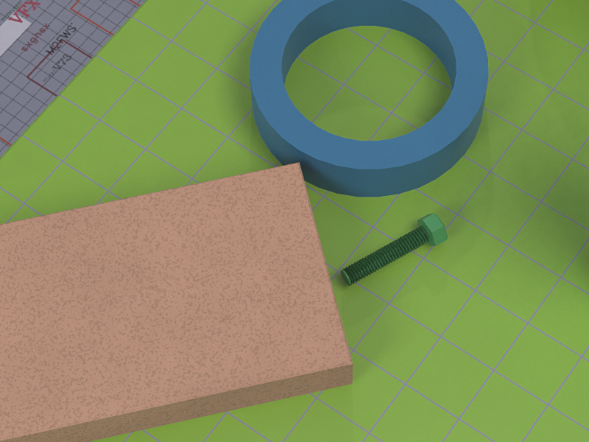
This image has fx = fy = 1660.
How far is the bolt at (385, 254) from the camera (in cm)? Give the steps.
Real size ≈ 4.8 cm
Opposite edges: (343, 278), (443, 223)
Apparent size = sqrt((443 - 343)^2 + (278 - 223)^2) = 114 px
Depth = focal length * real size / apparent size = 1660 * 4.8 / 114 = 69.9 cm
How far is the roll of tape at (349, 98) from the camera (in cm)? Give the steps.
Real size ≈ 10.0 cm
Opposite edges: (252, 98), (484, 98)
Apparent size = 484 - 252 = 232 px
Depth = focal length * real size / apparent size = 1660 * 10.0 / 232 = 71.6 cm
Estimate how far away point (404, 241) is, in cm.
69.6
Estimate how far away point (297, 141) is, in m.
0.703
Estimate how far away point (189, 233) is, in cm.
68.5
